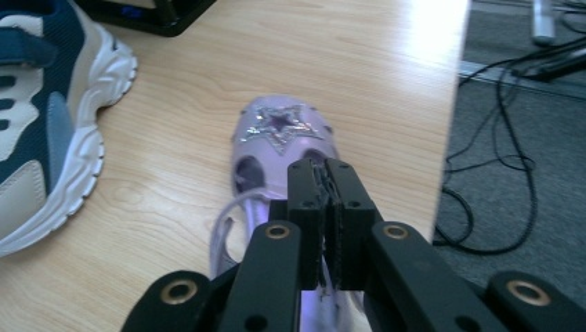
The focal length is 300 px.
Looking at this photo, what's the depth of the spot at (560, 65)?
The camera is 1.072 m from the spot at (560, 65).

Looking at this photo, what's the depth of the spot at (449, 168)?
The camera is 0.939 m from the spot at (449, 168).

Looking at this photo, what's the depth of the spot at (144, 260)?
The camera is 0.188 m from the spot at (144, 260).

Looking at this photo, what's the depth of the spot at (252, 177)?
The camera is 0.167 m from the spot at (252, 177).

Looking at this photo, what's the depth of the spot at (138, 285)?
The camera is 0.179 m from the spot at (138, 285).

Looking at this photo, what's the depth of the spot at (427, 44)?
The camera is 0.291 m from the spot at (427, 44).

